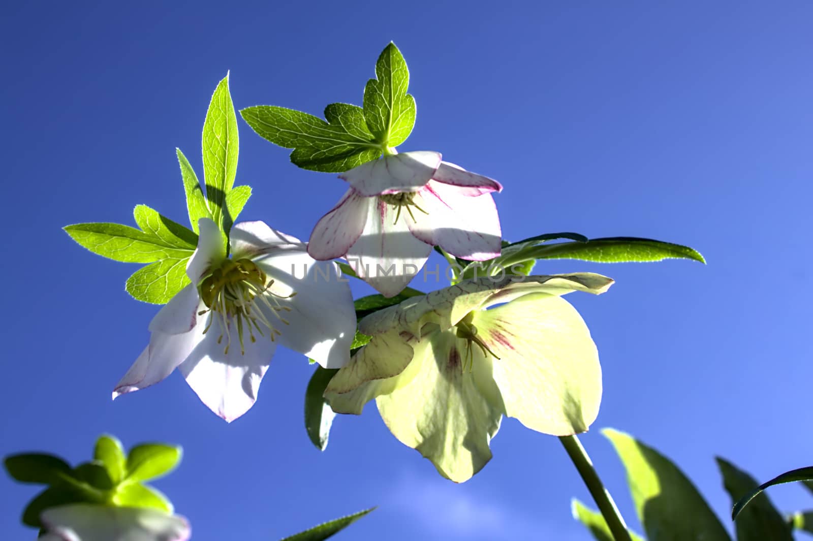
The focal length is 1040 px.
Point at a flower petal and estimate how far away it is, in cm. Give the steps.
Location: (442, 409)
Opposite edges: (419, 344), (465, 479)
Size in pixels = √((465 - 419)² + (479 - 344)²) = 143 px
True size ≈ 3.5 cm
Distance = focal length · true size / size in pixels = 1040 · 3.5 / 143 = 25.5 cm
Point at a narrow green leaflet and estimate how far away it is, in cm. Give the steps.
Location: (616, 251)
Opposite edges: (528, 251), (704, 259)
Size in pixels = √((704 - 528)² + (259 - 251)²) = 176 px
True size ≈ 4.5 cm
Distance = focal length · true size / size in pixels = 1040 · 4.5 / 176 = 26.6 cm
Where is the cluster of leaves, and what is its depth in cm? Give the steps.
Location: (166, 231)
Opposite edges: (126, 288), (237, 119)
Size in pixels = √((237 - 126)² + (288 - 119)²) = 202 px
True size ≈ 4.7 cm
Distance = focal length · true size / size in pixels = 1040 · 4.7 / 202 = 24.2 cm
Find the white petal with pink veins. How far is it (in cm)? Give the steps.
Location: (394, 173)
Opposite edges: (340, 178), (440, 163)
Size in pixels = √((440 - 340)² + (178 - 163)²) = 101 px
True size ≈ 2.2 cm
Distance = focal length · true size / size in pixels = 1040 · 2.2 / 101 = 22.7 cm
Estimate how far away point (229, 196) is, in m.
0.243
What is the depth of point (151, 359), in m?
0.230
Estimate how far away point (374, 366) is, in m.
0.227
